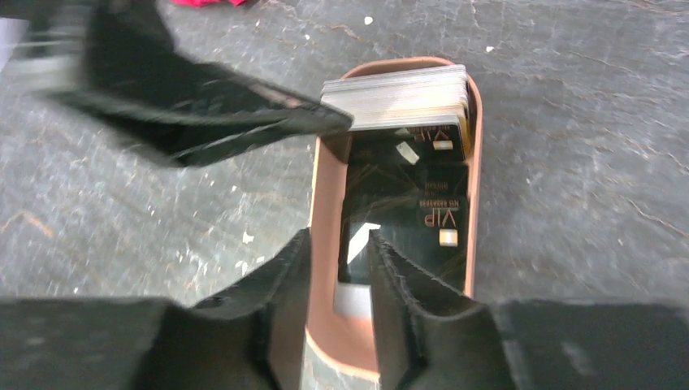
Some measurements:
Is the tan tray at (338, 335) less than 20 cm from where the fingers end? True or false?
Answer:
True
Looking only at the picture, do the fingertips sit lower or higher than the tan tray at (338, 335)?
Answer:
Higher
